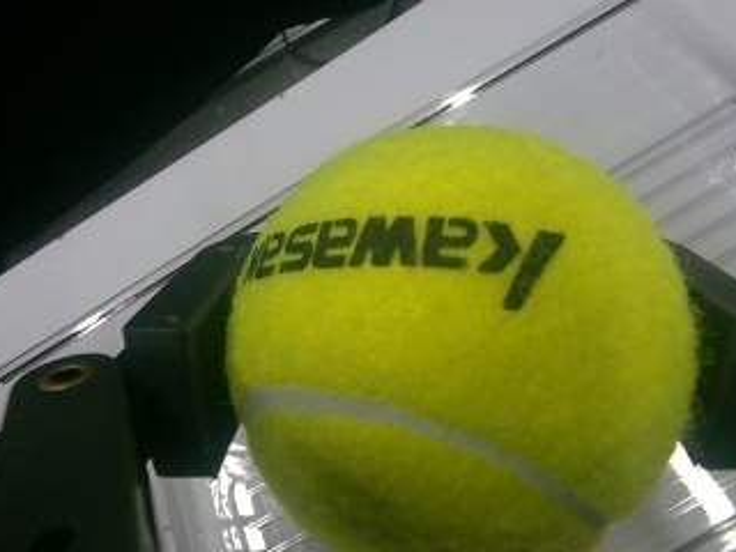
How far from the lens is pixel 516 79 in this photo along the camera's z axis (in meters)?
0.203

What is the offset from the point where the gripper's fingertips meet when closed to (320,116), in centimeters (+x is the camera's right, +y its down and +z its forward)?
(-3.8, -8.0, 11.9)

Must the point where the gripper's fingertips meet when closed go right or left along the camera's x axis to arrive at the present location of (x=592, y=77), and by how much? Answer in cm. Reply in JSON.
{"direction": "right", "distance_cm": 7.2}

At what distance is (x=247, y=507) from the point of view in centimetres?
17.3

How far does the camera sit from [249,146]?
23.8 centimetres

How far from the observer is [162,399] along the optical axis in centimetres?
7.5

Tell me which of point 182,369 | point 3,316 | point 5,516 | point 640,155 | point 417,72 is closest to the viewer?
point 5,516

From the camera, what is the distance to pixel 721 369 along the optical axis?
0.070 m

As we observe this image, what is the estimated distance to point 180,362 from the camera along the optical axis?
2.87 inches

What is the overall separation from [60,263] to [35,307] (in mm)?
23

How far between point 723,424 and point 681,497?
0.264ft

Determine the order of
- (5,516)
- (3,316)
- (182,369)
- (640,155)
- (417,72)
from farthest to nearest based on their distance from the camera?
(3,316) → (417,72) → (640,155) → (182,369) → (5,516)

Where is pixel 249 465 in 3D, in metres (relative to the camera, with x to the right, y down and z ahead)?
(-0.041, 0.066, 0.177)

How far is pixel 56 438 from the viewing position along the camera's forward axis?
0.203 feet

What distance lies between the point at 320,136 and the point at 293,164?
0.058 feet

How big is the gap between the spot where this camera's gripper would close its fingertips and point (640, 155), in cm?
11.3

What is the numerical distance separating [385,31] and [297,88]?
0.050m

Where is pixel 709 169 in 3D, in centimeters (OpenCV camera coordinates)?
(11.7, -3.7, 16.2)

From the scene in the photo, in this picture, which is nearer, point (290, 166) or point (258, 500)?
point (258, 500)

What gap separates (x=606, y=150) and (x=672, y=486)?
114mm

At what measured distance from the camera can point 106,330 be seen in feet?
0.739

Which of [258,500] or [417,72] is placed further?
[417,72]

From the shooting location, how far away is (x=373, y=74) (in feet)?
0.753

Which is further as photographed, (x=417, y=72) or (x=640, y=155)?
(x=417, y=72)

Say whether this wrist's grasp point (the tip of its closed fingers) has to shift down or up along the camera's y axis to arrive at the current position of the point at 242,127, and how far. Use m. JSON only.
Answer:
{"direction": "up", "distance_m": 0.078}

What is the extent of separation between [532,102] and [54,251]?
23.1 centimetres

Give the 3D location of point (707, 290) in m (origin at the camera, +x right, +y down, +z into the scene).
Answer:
(0.053, 0.002, 0.075)
